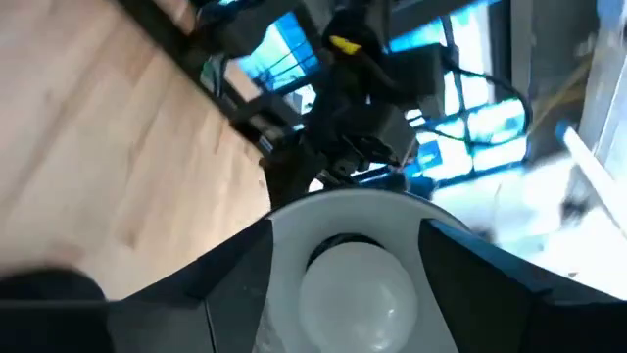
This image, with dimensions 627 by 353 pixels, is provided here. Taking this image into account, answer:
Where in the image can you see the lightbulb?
(358,285)

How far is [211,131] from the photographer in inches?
23.98

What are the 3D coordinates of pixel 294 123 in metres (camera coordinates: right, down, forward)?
(-0.019, -0.042, 0.245)

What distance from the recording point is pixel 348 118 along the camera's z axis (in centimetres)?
26.7

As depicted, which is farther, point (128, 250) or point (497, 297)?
point (128, 250)

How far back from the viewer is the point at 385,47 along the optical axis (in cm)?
31.0

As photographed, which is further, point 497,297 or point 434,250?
point 434,250

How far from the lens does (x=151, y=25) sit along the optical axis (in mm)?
526

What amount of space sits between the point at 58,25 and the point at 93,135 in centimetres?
14.6

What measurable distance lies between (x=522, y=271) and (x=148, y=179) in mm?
474

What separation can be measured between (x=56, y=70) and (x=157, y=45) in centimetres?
20.0

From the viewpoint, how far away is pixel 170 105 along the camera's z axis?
53.2cm

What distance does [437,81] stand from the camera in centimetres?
27.7

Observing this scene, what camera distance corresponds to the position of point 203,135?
58.5 centimetres

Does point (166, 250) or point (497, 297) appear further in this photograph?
point (166, 250)

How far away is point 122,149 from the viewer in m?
0.424

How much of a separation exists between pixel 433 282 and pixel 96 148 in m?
0.434

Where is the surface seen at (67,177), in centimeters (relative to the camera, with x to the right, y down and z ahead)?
(-28.0, 0.0, 34.9)
